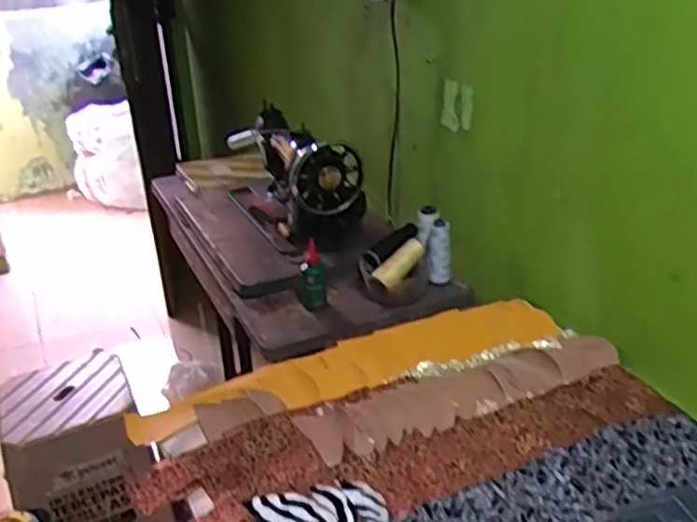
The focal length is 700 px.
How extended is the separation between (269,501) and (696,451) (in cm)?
50.4

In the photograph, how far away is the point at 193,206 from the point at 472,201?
2.045ft

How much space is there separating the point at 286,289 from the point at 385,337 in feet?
0.720

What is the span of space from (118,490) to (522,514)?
1104mm

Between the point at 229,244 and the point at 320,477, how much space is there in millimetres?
665

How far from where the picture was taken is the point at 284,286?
1196 mm

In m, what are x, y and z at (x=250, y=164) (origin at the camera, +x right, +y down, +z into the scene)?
(-0.279, -0.275, 1.985)

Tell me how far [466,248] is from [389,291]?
20.0 cm

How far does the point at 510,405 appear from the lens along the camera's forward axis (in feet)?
3.014

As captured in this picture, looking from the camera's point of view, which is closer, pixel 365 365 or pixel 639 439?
pixel 639 439

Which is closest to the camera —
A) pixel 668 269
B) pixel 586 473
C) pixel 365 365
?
pixel 586 473

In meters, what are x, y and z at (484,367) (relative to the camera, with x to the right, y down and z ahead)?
(0.192, 0.151, 0.985)

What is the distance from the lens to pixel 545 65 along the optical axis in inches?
40.04

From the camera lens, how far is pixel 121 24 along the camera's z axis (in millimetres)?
2604

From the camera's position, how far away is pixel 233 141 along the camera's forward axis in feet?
5.070

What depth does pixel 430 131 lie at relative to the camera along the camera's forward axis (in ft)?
4.580

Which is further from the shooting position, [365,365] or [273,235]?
[273,235]

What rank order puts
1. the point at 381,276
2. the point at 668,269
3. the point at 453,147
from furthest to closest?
the point at 453,147, the point at 381,276, the point at 668,269

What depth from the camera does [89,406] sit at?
158.0 cm

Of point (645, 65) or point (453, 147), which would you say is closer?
point (645, 65)

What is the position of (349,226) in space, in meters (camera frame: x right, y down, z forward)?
(0.002, -0.066, 1.346)

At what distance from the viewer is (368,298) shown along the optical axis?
122.2 centimetres

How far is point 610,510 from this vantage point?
75.0 centimetres
